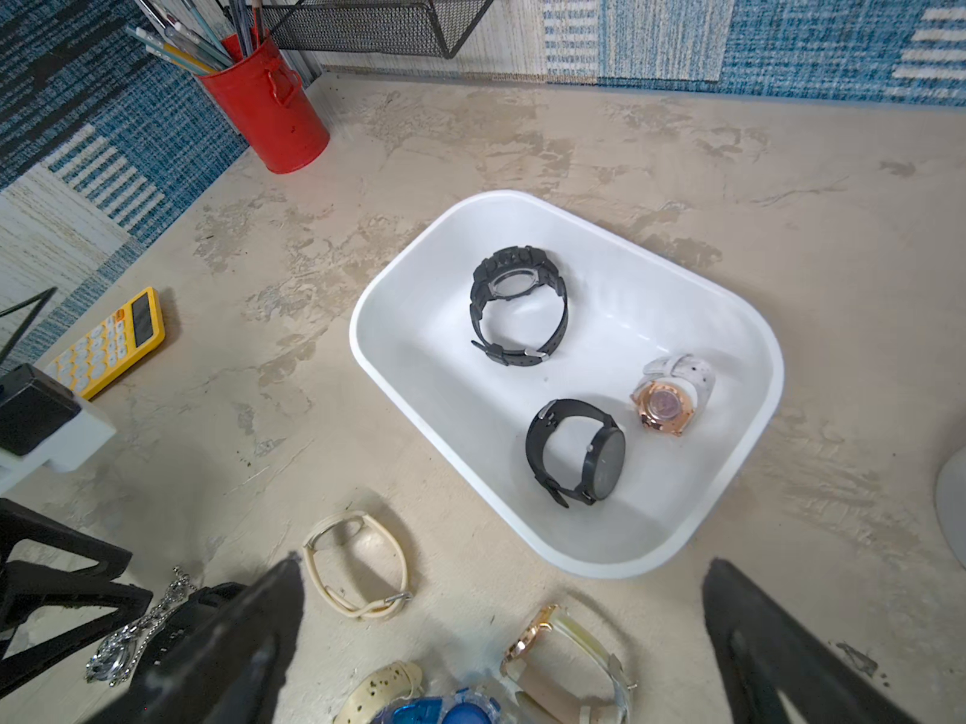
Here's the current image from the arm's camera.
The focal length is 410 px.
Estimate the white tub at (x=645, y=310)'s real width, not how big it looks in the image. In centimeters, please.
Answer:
About 16.7cm across.
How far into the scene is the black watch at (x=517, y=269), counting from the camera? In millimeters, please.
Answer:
The camera is 303mm from the black watch at (x=517, y=269).
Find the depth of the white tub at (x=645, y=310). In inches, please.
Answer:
Roughly 11.1in.
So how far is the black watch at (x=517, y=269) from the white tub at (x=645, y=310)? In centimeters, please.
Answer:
Just about 9.6cm.
